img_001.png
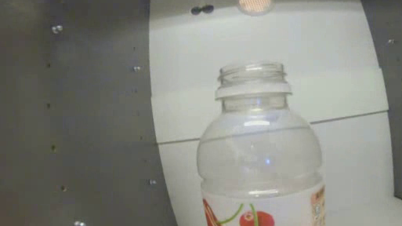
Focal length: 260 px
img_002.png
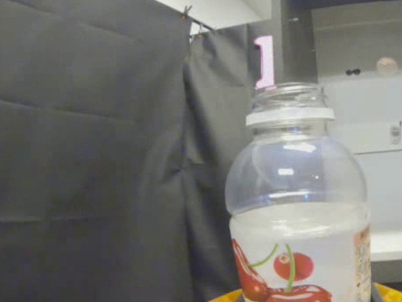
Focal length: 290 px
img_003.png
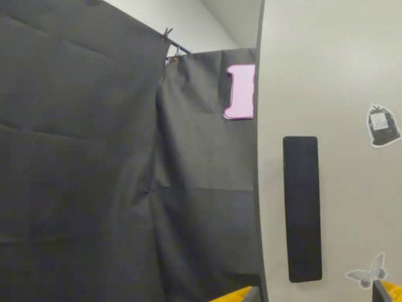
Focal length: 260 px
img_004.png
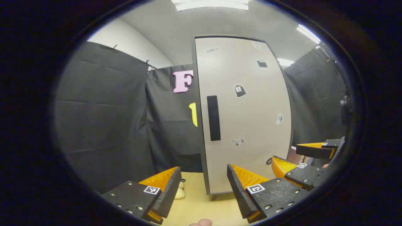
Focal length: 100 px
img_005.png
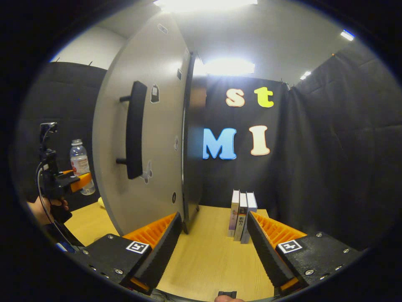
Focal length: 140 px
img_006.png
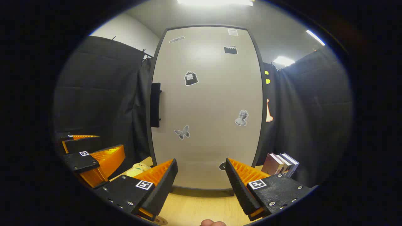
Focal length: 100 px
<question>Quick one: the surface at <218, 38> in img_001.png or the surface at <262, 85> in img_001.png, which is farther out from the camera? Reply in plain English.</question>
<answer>Between the surface at <262, 85> in img_001.png and the surface at <218, 38> in img_001.png, the more distant from the lens is the surface at <218, 38> in img_001.png.</answer>
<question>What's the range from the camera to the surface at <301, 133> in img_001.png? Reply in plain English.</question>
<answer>Along the camera's viewing axis, the surface at <301, 133> in img_001.png is 109 mm out.</answer>
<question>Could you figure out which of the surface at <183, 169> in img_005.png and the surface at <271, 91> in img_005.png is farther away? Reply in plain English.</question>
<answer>Comparing the surface at <271, 91> in img_005.png and the surface at <183, 169> in img_005.png, the more distant object is the surface at <271, 91> in img_005.png.</answer>
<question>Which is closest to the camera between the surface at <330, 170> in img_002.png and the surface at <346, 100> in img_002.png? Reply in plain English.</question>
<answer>Comparing how far the surface at <330, 170> in img_002.png and the surface at <346, 100> in img_002.png are from the camera, the nearer is the surface at <330, 170> in img_002.png.</answer>
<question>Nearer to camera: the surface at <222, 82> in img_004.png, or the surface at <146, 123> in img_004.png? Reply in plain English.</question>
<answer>Depth-wise, of the surface at <222, 82> in img_004.png and the surface at <146, 123> in img_004.png, the nearer is the surface at <222, 82> in img_004.png.</answer>
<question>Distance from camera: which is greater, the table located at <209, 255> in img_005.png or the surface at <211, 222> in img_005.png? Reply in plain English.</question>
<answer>Given the table located at <209, 255> in img_005.png and the surface at <211, 222> in img_005.png, the farther one from the lens is the surface at <211, 222> in img_005.png.</answer>
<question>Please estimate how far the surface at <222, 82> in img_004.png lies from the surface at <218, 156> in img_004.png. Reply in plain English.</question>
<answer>The segment joining the surface at <222, 82> in img_004.png and the surface at <218, 156> in img_004.png has a length of 302 mm.</answer>
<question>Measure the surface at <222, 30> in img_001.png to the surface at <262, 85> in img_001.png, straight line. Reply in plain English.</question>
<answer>The surface at <262, 85> in img_001.png lies at a distance from the surface at <222, 30> in img_001.png of about 253 mm.</answer>
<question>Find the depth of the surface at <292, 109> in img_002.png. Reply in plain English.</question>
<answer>The camera is separated from the surface at <292, 109> in img_002.png by 111 mm.</answer>
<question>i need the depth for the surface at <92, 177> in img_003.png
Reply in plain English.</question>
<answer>Along the camera's viewing axis, the surface at <92, 177> in img_003.png is 995 mm out.</answer>
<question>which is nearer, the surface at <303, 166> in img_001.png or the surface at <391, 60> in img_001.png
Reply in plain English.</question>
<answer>Of the two, the surface at <303, 166> in img_001.png and the surface at <391, 60> in img_001.png, the one nearest the camera is the surface at <303, 166> in img_001.png.</answer>
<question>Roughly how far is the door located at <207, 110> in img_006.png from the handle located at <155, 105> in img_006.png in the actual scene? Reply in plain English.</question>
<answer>A string stretched from the door located at <207, 110> in img_006.png to the handle located at <155, 105> in img_006.png would measure 153 mm.</answer>
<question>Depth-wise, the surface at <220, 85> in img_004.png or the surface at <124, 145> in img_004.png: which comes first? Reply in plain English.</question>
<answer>The nearer to the camera, of the surface at <220, 85> in img_004.png and the surface at <124, 145> in img_004.png, is the surface at <220, 85> in img_004.png.</answer>
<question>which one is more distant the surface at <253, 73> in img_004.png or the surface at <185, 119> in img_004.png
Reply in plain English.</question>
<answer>Measured from the camera, the farther of the surface at <253, 73> in img_004.png and the surface at <185, 119> in img_004.png is the surface at <185, 119> in img_004.png.</answer>
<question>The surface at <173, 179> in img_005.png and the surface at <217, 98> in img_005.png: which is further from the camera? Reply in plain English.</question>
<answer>For the surface at <173, 179> in img_005.png versus the surface at <217, 98> in img_005.png, the deeper object is the surface at <217, 98> in img_005.png.</answer>
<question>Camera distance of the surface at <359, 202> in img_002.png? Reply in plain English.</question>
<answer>Relative to the camera, the surface at <359, 202> in img_002.png sits at a depth of 101 mm.</answer>
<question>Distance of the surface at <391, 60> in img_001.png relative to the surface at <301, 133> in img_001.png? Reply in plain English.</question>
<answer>The vector from the surface at <301, 133> in img_001.png to the surface at <391, 60> in img_001.png has a length of 289 mm.</answer>
